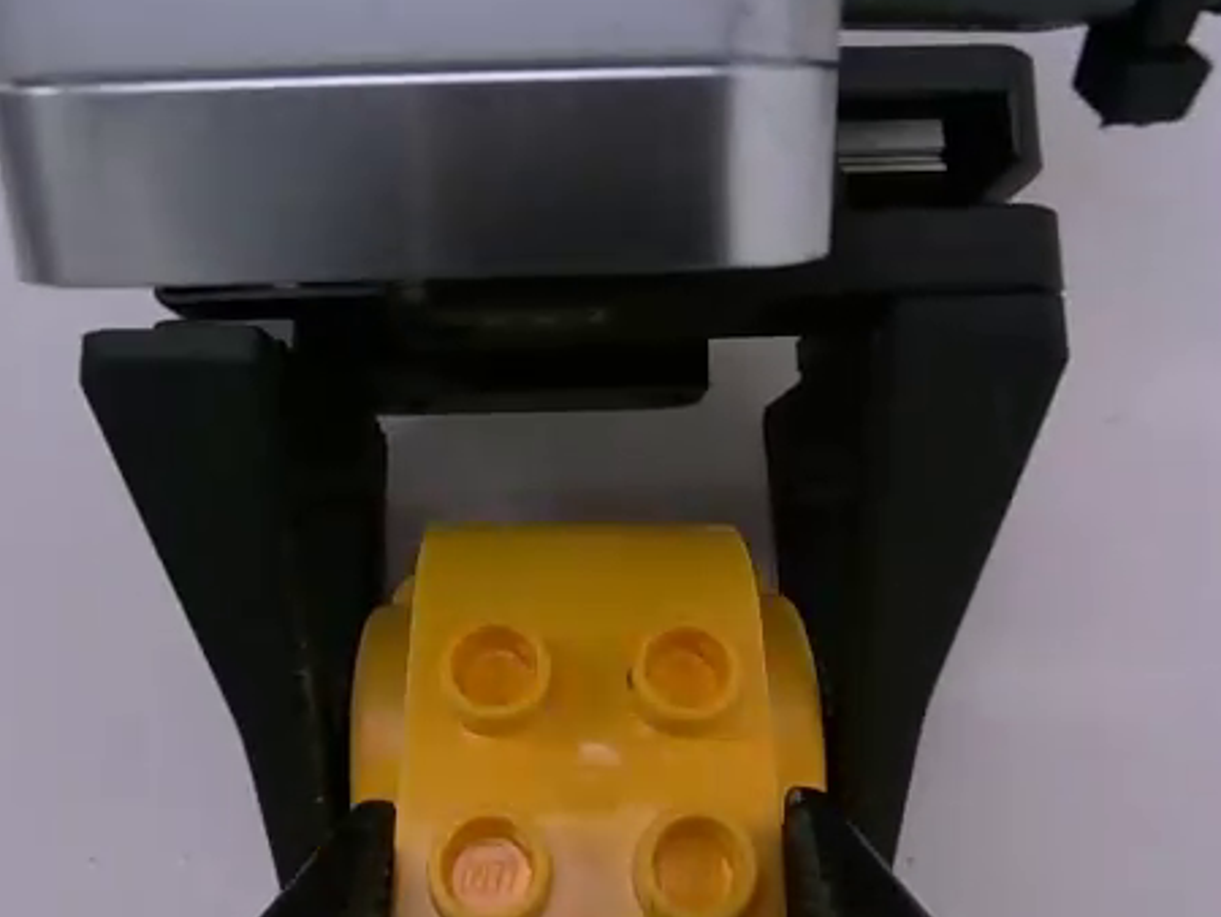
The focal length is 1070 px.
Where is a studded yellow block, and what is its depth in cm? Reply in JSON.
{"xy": [587, 701], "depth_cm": 9.3}
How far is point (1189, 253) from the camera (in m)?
0.204
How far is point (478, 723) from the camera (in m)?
0.090
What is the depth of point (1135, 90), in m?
0.095
